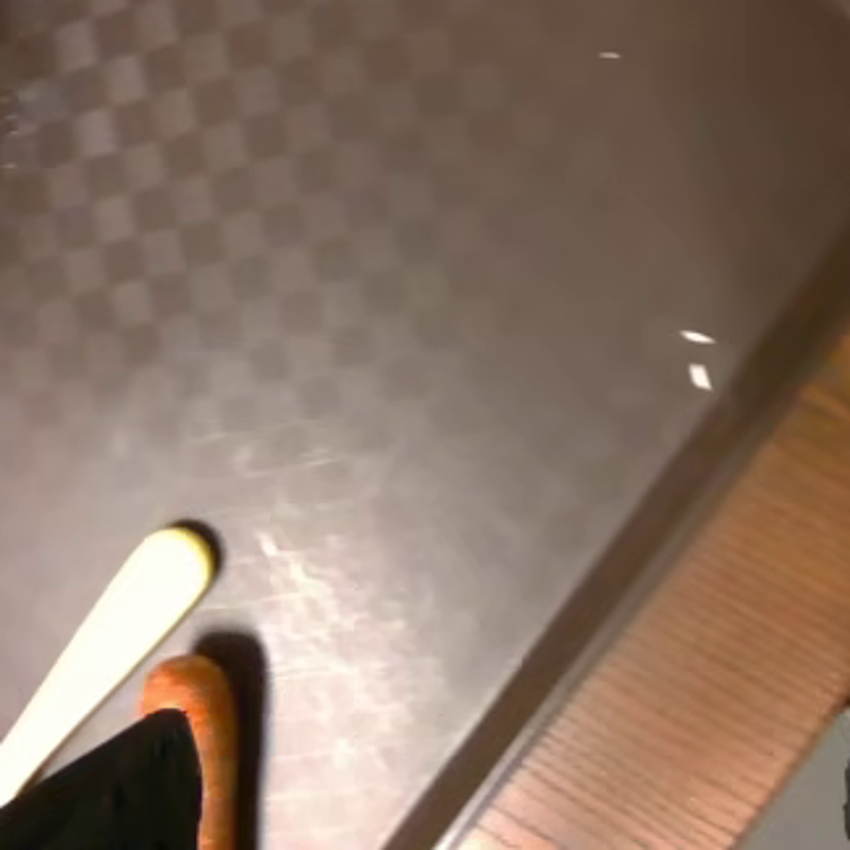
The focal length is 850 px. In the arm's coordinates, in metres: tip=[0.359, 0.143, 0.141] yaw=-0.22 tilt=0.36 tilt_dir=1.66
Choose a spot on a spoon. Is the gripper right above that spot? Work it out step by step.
Spoon: at (163, 578)
Where the gripper would land: (576, 544)
Gap right in the picture ≈ -0.121 m
Gap up in the picture ≈ -0.012 m
Picture right, in the arm's axes = (cos(yaw), sin(yaw)) = (cos(-0.22), sin(-0.22)) = (0.976, -0.218)
Picture up, in the arm's axes = (-sin(yaw), cos(yaw)) = (0.218, 0.976)
Move = gap right · picture right + gap up · picture up = -0.121 · (0.976, -0.218) + (-0.012) · (0.218, 0.976) = (-0.121, 0.015) m
Goal = tip + move = (0.359, 0.143) + (-0.121, 0.015) = (0.238, 0.158) m
Distance to move = √((-0.121)² + 0.015²) = 0.122 m
Lined up (within 0.02 m)? 0.122 ≥ 0.02, so no
